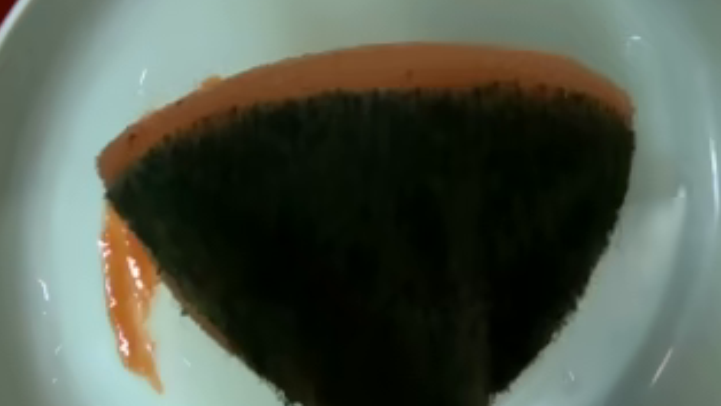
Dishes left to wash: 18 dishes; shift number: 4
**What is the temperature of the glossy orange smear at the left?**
The photo cannot show this.

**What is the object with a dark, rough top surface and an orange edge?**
A scouring sponge

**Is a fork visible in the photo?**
No, none is visible.

**the spot at [76, 336] or the sponge at [373, 228] nearer to camera**
sponge at [373, 228]

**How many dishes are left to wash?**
There are 18 dishes left to wash.

